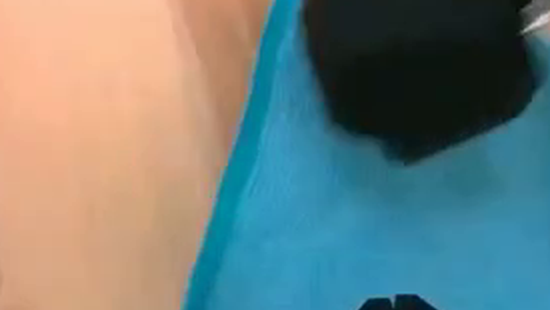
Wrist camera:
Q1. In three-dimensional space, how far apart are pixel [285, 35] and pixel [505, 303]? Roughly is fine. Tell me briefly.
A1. I get 9 cm.

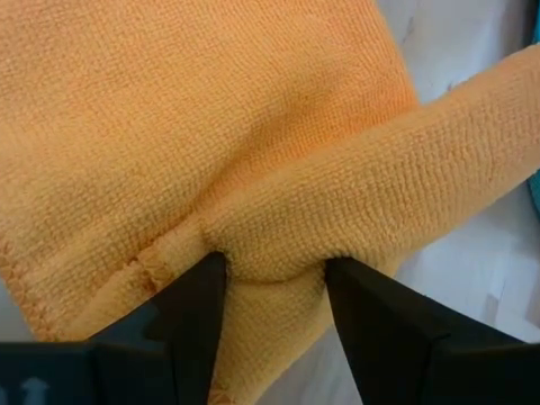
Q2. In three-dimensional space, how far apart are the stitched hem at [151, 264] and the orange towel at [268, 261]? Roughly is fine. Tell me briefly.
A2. I get 3 cm.

